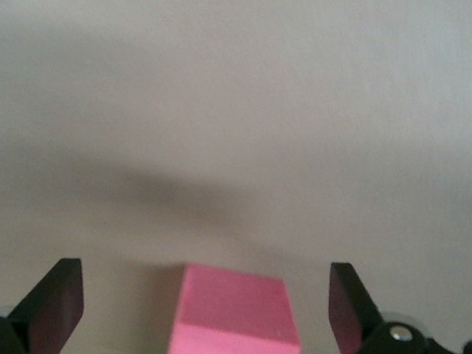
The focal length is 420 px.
Tell me whether the jaws would still fall short of the pink block at (230, 321) once pushed 2 inches along their axis.
no

Hey, is the hand aimed at the pink block at (230, 321) to within about 0.78 inches?
no

